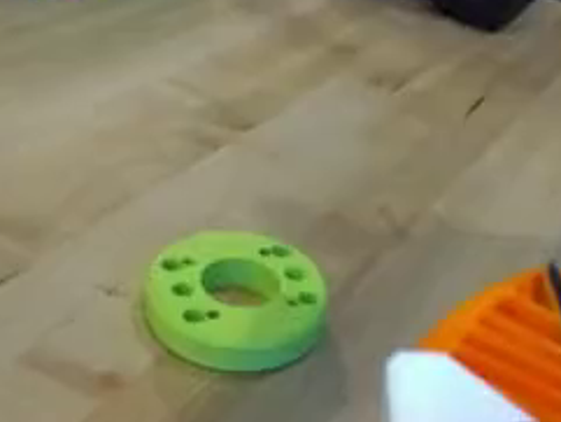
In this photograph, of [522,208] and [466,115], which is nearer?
[522,208]

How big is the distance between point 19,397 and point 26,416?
11 millimetres

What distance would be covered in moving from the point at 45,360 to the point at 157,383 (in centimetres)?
5.1

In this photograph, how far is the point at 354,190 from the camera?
1.798 ft

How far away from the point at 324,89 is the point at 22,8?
258 mm

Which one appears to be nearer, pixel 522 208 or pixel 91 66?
pixel 522 208

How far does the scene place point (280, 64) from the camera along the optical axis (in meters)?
0.697

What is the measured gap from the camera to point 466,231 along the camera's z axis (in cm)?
52.2

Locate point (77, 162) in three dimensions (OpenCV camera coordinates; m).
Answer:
(-0.123, -0.029, 0.532)

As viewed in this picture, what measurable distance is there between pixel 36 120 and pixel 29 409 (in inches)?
10.00

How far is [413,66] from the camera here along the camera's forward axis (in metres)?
0.729

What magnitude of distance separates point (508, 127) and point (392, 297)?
253 millimetres

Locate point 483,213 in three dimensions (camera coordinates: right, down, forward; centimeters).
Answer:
(13.2, 0.2, 54.3)

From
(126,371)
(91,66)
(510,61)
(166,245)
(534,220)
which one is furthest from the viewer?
(510,61)

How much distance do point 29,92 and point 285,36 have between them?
240 millimetres

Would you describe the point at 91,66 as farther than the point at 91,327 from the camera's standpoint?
Yes

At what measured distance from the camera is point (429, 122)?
643 millimetres

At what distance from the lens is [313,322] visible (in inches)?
15.95

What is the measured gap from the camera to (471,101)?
686mm

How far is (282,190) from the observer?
1.763 feet

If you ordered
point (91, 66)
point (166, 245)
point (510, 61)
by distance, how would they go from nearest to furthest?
1. point (166, 245)
2. point (91, 66)
3. point (510, 61)

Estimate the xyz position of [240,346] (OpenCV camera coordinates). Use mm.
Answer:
(-17, 62, 386)

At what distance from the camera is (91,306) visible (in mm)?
423
